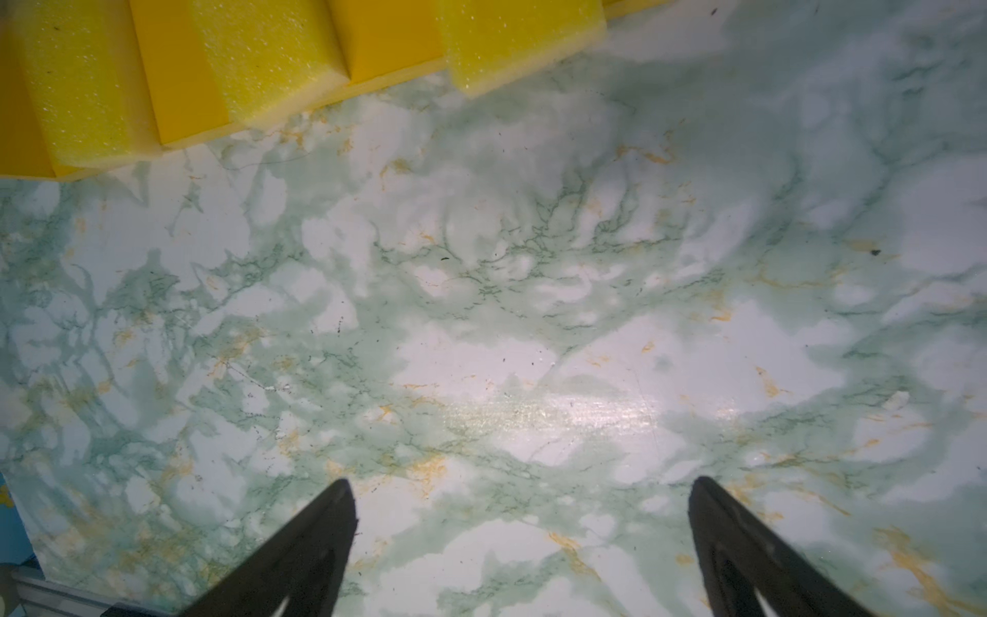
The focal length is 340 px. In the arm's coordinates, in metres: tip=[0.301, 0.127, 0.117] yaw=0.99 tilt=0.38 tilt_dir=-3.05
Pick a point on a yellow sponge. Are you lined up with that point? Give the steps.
Yellow sponge: pixel (269, 41)
Where the gripper would land: (559, 363)
Offset right in the image ~ -0.149 m
Offset up in the image ~ 0.157 m
Image right, in the arm's axes = (cos(yaw), sin(yaw)) = (cos(0.99), sin(0.99)) = (0.549, 0.836)
Image up, in the arm's axes = (-sin(yaw), cos(yaw)) = (-0.836, 0.549)
Move = offset right * image right + offset up * image up = -0.149 * (0.549, 0.836) + 0.157 * (-0.836, 0.549) = (-0.213, -0.038) m
Target = tip + move = (0.301, 0.127) + (-0.213, -0.038) = (0.088, 0.089) m
Length of the move = sqrt((-0.213)**2 + (-0.038)**2) = 0.216 m
Lined up (within 0.02 m)? 0.216 >= 0.02, so no
